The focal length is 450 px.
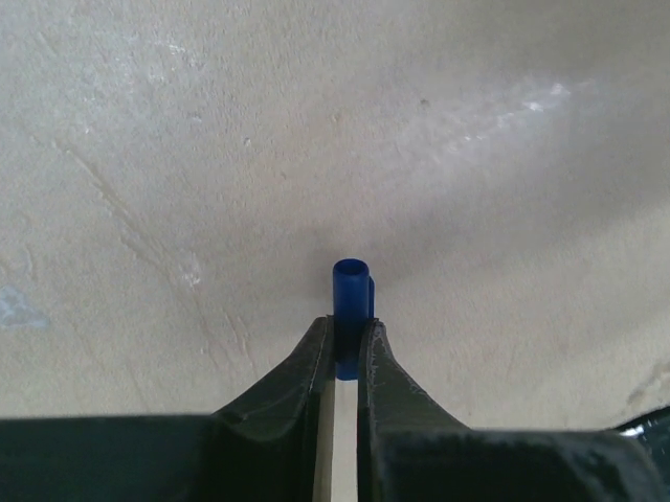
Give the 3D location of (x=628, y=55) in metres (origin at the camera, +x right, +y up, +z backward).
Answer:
(0.090, 0.060, -0.130)

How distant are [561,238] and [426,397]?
10.5cm

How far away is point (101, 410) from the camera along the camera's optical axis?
0.180 meters

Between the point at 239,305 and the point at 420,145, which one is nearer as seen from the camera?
the point at 420,145

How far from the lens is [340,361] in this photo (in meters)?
0.132

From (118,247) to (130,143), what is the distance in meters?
0.035

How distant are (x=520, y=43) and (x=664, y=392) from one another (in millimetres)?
182

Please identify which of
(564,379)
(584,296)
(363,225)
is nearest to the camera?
(363,225)

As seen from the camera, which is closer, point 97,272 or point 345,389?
point 345,389

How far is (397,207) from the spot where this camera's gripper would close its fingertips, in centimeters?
4.3

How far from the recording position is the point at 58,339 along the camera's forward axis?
163 millimetres

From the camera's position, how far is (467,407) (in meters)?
0.195

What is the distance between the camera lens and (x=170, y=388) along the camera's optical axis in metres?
0.177

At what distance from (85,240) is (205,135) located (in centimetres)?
5.2

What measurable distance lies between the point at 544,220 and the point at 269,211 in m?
0.096

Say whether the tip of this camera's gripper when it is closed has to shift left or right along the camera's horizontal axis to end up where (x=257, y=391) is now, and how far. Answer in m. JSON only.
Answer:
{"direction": "left", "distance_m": 0.020}

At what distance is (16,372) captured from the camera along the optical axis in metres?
0.169

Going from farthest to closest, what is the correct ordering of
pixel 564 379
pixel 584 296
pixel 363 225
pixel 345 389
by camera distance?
pixel 564 379 > pixel 584 296 > pixel 363 225 > pixel 345 389

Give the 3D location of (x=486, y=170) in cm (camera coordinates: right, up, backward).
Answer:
(5.0, 2.6, -14.4)

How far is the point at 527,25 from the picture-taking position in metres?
0.125

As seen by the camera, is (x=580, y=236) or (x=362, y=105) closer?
(x=362, y=105)

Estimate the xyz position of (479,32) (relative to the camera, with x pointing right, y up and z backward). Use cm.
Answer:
(4.2, 6.2, -12.5)

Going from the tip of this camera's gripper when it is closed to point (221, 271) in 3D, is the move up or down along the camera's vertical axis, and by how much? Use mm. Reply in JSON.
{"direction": "up", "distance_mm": 19}

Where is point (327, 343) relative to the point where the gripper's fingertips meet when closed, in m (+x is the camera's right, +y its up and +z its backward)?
(-0.007, 0.001, 0.030)

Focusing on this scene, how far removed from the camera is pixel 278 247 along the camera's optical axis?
0.153m

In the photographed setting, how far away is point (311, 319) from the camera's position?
0.547 feet

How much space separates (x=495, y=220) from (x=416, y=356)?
6.4 cm
